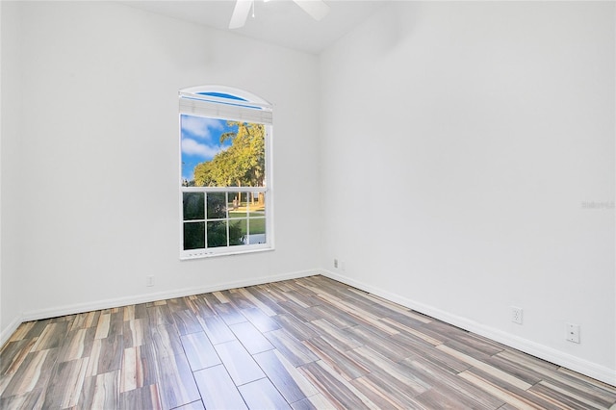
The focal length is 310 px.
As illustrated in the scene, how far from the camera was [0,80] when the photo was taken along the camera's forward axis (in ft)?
7.83

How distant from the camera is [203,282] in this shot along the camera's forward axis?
3621 mm

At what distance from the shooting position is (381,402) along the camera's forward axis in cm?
167

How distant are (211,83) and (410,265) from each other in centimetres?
298

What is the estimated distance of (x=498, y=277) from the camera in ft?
7.73

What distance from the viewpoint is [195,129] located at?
12.2 feet

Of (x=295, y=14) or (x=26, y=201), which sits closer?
(x=26, y=201)

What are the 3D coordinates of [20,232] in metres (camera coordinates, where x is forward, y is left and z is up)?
(2.77, 2.54, -0.24)

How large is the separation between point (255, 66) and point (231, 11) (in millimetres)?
708

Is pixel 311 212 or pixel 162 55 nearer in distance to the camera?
pixel 162 55

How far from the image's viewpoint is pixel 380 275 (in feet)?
11.2

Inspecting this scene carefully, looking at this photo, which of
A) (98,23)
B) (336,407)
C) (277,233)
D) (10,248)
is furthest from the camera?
(277,233)

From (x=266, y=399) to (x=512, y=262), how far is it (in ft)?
6.29

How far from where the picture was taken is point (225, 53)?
372 cm

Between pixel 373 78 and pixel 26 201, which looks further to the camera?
pixel 373 78

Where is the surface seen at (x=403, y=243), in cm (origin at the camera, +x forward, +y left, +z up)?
(314, -96, -39)

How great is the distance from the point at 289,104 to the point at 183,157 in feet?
5.02

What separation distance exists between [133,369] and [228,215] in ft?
6.98

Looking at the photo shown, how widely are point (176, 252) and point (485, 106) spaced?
3277mm

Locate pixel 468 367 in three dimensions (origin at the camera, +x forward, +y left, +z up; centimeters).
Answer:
(200, -103, -104)

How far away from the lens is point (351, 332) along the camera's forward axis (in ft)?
8.34

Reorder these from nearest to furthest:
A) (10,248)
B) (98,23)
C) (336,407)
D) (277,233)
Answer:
(336,407) < (10,248) < (98,23) < (277,233)

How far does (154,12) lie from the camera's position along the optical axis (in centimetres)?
330
